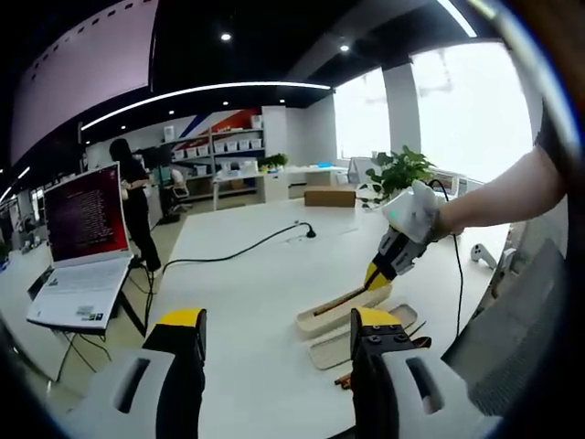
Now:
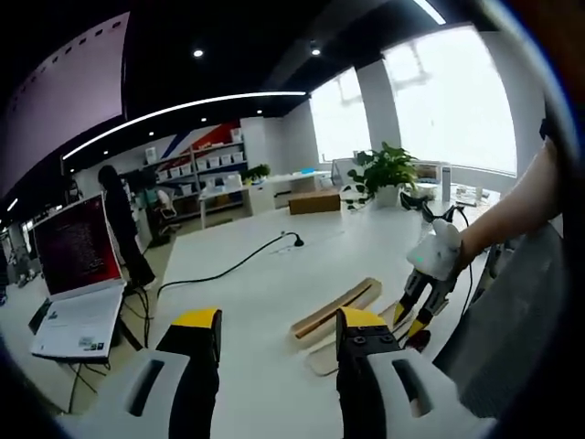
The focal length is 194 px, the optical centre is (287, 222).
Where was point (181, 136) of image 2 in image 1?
[201, 117]
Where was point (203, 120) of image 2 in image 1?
[225, 103]
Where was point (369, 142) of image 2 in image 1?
[390, 143]
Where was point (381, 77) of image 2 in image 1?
[407, 80]
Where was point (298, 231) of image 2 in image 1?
[311, 223]
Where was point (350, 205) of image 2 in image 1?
[365, 203]
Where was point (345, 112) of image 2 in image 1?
[368, 110]
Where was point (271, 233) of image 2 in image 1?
[284, 222]
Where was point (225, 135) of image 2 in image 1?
[245, 121]
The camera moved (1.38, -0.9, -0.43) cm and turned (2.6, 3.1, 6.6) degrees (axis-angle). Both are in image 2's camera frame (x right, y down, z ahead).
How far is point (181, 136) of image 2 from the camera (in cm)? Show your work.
Match in image 1: (201, 117)
Lens distortion: too large to triangulate
Depth by eye ≈ 516.1 cm
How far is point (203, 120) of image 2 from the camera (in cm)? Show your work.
Match in image 1: (225, 103)
Lens distortion: too large to triangulate
Depth by eye ≈ 522.1 cm
